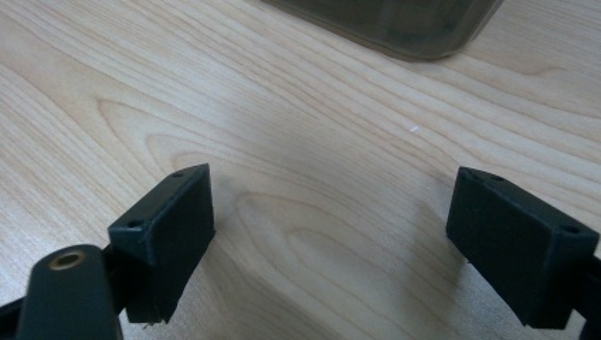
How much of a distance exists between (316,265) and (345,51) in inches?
3.81

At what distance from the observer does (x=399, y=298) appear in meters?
0.092

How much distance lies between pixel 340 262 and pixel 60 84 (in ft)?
0.457

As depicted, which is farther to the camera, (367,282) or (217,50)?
(217,50)

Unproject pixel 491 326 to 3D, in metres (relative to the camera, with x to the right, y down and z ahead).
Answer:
(0.055, 0.045, 0.088)

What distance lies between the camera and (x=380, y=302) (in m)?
0.091

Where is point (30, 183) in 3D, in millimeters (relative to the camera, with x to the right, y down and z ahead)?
(-97, 5, 110)

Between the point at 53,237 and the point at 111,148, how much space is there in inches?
1.42

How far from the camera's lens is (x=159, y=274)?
63mm

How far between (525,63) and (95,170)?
185 millimetres

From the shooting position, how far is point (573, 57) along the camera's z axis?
5.48 inches

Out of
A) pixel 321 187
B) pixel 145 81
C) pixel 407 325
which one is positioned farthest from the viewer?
pixel 145 81

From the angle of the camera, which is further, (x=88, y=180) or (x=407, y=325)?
(x=88, y=180)

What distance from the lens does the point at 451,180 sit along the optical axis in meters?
0.110

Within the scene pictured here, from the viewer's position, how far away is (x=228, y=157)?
0.115 meters

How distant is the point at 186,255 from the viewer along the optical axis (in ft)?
0.244

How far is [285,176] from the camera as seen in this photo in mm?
111

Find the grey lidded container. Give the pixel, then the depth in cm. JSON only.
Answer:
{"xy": [397, 24], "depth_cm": 13.0}
